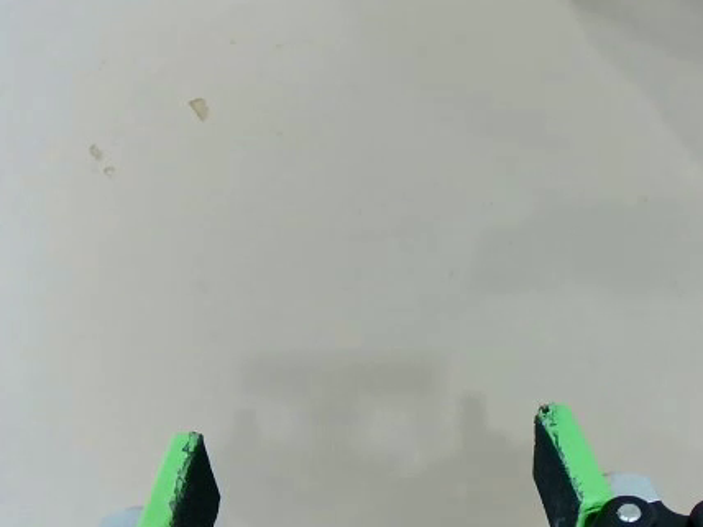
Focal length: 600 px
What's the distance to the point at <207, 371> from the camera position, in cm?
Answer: Looks like 25.7 cm.
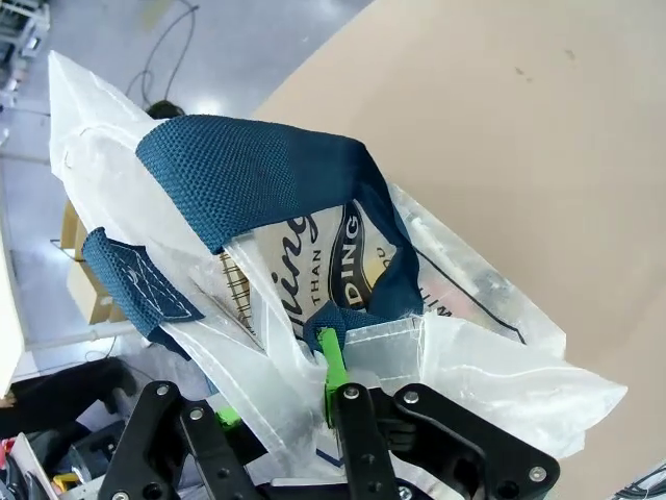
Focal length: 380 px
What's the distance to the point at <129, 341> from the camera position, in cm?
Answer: Looks like 194.2 cm.
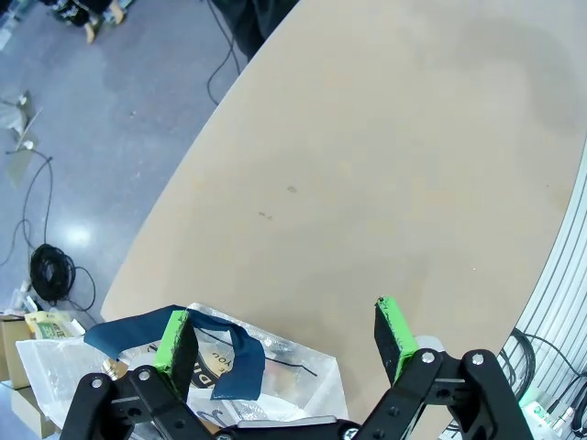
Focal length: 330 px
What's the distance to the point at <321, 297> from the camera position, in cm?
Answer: Looks like 46.9 cm.
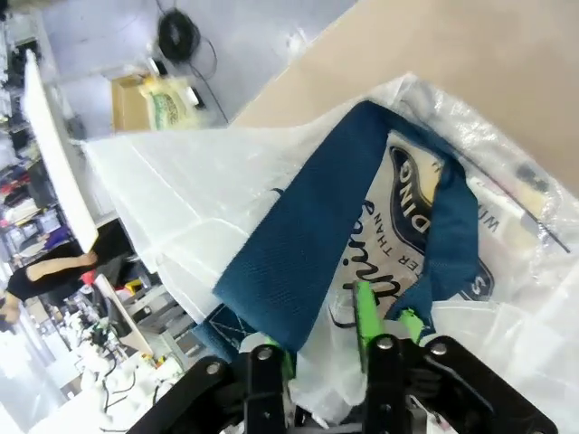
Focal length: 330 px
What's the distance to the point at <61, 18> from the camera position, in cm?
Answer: Looks like 276.8 cm.
